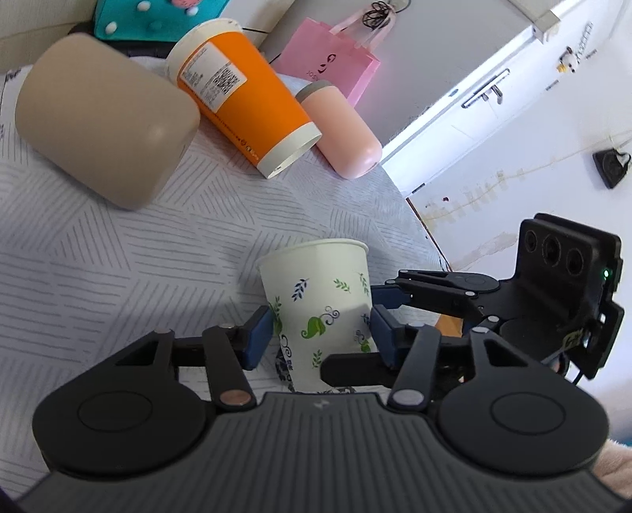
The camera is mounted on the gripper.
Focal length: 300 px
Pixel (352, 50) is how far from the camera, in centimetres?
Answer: 72 centimetres.
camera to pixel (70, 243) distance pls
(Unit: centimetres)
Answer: 12 centimetres.
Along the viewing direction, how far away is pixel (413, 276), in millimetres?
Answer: 226 millimetres.
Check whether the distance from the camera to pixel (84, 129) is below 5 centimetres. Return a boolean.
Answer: False
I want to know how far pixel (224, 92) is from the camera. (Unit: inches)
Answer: 8 inches.
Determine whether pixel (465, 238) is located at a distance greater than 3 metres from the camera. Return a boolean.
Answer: False
